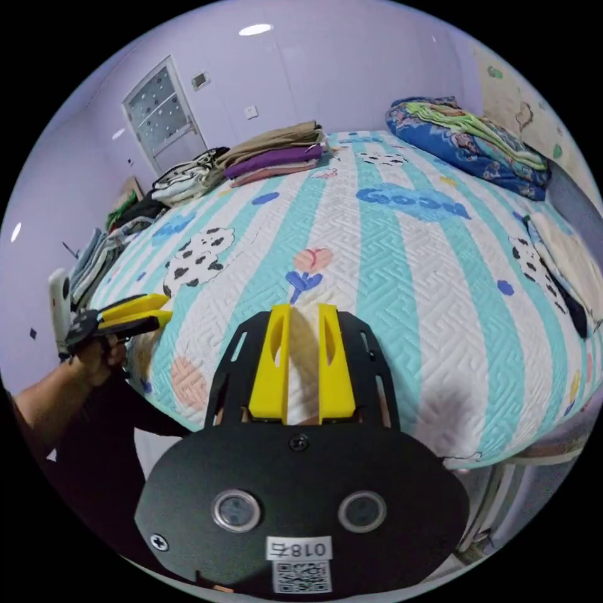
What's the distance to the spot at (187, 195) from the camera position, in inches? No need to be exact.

21 inches.

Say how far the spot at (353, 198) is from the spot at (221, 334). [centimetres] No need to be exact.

31 centimetres.

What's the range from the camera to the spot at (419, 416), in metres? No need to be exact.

0.10 metres.

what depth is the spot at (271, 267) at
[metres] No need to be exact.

0.22 metres.

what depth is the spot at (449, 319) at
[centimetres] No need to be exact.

13 centimetres.

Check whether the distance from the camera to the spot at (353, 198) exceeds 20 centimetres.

Yes.

